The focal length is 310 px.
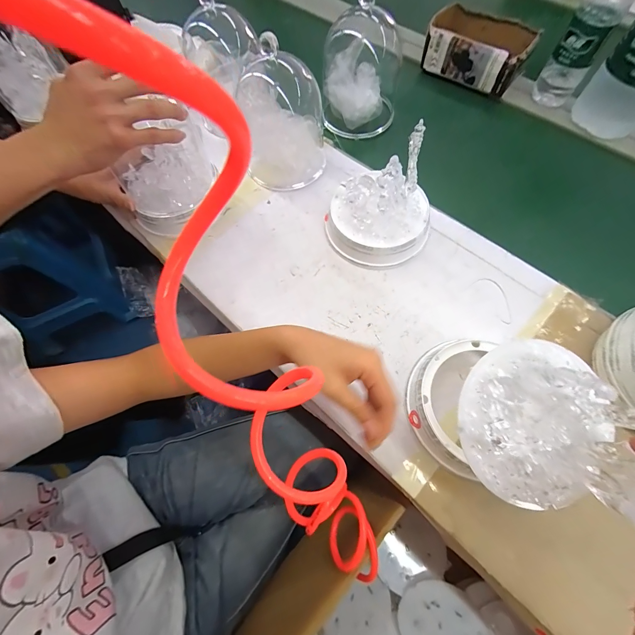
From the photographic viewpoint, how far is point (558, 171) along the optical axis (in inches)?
23.08

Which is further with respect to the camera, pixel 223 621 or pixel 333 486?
pixel 223 621

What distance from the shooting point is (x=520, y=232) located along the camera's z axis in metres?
0.687

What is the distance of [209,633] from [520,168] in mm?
930

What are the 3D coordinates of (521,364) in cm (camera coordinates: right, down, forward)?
(16.6, 3.8, 25.1)

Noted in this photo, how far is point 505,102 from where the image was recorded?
1.836 ft

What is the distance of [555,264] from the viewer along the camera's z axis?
65.8 centimetres

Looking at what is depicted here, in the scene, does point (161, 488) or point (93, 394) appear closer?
point (93, 394)

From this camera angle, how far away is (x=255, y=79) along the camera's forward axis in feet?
1.314

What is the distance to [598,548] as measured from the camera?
11.24 inches

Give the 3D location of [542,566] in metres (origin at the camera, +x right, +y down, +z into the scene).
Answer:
(0.215, 0.237, 0.294)

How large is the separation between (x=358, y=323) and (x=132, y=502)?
1.324 feet

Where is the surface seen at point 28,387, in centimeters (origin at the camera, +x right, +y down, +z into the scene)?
(-22.1, 5.4, 23.6)

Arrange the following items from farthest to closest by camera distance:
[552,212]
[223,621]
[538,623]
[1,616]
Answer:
[552,212] → [223,621] → [538,623] → [1,616]

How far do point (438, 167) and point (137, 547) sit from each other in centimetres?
87.4

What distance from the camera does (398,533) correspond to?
0.550m

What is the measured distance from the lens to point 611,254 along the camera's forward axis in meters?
0.585

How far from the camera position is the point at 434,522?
31.6cm

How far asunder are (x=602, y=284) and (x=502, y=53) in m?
0.463

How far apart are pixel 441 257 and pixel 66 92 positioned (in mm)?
468

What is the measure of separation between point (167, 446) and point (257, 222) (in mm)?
392

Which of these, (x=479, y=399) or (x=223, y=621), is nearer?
(x=479, y=399)

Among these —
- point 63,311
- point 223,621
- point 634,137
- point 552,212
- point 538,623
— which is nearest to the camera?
point 538,623
